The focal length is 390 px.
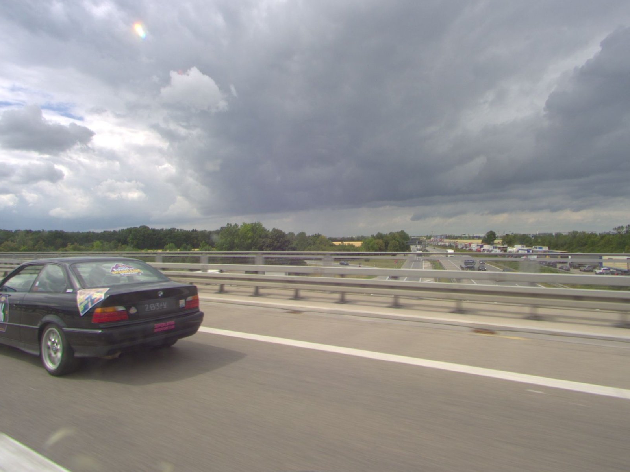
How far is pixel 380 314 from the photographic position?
7953 millimetres

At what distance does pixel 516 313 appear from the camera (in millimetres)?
7785

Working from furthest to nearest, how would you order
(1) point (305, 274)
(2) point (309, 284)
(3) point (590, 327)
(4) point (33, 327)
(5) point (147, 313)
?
(1) point (305, 274)
(2) point (309, 284)
(3) point (590, 327)
(4) point (33, 327)
(5) point (147, 313)

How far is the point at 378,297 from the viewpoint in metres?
9.87

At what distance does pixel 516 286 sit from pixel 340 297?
12.5 feet

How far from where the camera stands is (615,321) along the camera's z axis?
274 inches

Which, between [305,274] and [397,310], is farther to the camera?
[305,274]

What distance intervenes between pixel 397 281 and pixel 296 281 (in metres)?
2.53

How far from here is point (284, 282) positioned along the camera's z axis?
9.83 m

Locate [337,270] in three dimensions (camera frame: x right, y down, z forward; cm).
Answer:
(54, 81, 930)

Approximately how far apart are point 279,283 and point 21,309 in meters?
5.86

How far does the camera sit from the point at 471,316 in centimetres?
760

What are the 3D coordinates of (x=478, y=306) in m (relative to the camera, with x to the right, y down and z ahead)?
(3.53, 1.48, 8.42)

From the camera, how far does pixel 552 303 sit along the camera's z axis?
6877 mm

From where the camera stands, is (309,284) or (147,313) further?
(309,284)

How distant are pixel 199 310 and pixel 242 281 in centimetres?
603

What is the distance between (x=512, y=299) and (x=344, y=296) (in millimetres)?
4022

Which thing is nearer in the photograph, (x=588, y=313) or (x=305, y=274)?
(x=588, y=313)

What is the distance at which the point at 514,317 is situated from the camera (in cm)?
739

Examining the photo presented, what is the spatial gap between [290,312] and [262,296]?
1806 mm

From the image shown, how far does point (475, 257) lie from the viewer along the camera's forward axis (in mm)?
8809

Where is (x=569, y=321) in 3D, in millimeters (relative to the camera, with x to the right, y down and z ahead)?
(4572, 1482, 7047)

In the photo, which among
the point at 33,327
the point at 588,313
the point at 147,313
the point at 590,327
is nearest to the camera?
the point at 147,313
